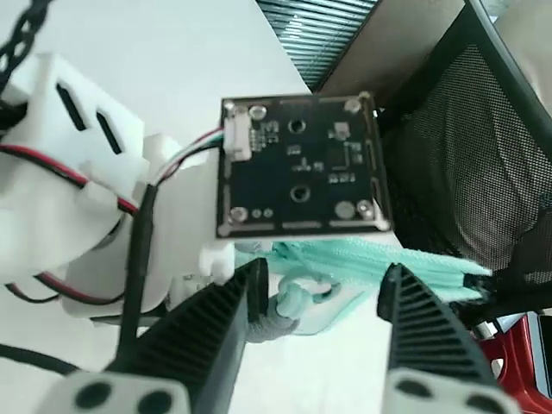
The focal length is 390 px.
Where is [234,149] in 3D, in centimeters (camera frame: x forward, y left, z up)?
(12.6, 1.7, 1.9)

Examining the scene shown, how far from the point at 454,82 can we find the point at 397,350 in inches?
25.84

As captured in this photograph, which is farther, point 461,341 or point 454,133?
point 454,133

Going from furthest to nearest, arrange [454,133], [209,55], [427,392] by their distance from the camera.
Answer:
[454,133]
[209,55]
[427,392]

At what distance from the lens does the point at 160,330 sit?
0.094 metres

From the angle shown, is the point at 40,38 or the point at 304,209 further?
the point at 40,38

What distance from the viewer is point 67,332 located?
27.7 centimetres

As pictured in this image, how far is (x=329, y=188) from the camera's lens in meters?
0.121

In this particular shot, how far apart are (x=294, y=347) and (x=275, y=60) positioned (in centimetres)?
40.3

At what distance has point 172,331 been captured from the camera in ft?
0.311

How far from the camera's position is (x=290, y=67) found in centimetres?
58.9

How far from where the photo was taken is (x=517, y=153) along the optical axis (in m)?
0.584

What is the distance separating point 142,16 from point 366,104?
1.395 ft

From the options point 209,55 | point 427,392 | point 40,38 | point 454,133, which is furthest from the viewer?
point 454,133

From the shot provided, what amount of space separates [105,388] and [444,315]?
0.081 m

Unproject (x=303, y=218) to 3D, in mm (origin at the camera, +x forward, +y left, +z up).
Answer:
(118, -6, -3)

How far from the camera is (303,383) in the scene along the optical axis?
362 millimetres

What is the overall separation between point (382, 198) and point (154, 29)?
0.439 meters

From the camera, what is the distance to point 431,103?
690mm

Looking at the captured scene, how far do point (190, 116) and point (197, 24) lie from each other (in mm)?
158

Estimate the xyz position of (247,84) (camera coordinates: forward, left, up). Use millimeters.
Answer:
(513, 49, 161)

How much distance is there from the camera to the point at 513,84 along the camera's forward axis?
57.2 cm

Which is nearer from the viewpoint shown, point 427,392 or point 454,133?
point 427,392
